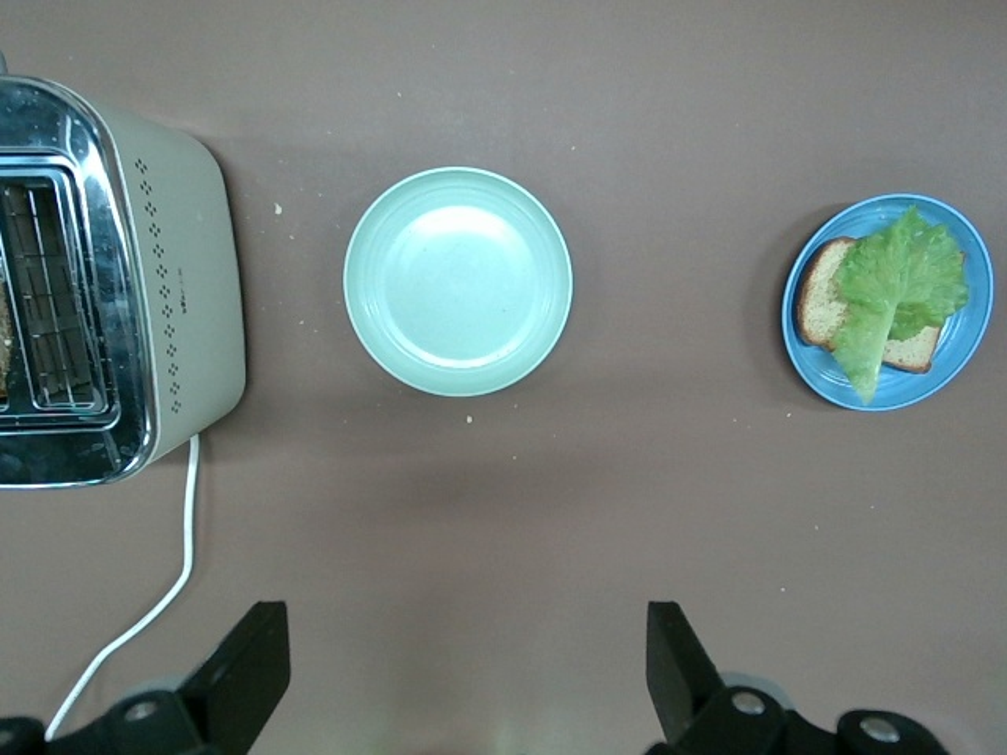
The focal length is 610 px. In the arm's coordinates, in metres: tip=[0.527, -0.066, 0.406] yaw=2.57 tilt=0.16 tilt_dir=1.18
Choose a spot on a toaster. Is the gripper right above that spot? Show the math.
Toaster: at (123, 331)
Spot straight below the gripper: (483, 344)
Gap right in the image ≈ -0.218 m
Gap up in the image ≈ 0.047 m
Image right, in the arm's axes = (cos(yaw), sin(yaw)) = (cos(2.57), sin(2.57)) = (-0.841, 0.541)
Image up, in the arm's axes = (-sin(yaw), cos(yaw)) = (-0.541, -0.841)
Move = gap right × image right + gap up × image up = -0.218 × (-0.841, 0.541) + 0.047 × (-0.541, -0.841) = (0.158, -0.157) m
Target = tip + move = (0.527, -0.066) + (0.158, -0.157) = (0.685, -0.223) m
Length of the move = √(0.158² + (-0.157)²) = 0.223 m
Lined up (within 0.02 m)? 0.223 ≥ 0.02, so no
